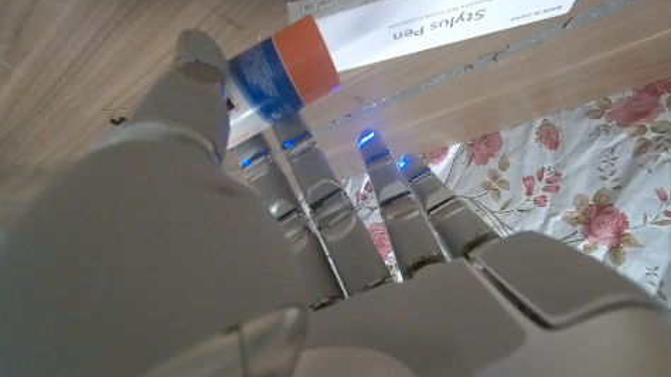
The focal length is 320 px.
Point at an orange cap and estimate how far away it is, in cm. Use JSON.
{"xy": [303, 50], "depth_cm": 12.0}
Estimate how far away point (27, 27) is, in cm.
18.0
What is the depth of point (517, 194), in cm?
50.9
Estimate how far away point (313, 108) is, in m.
0.335
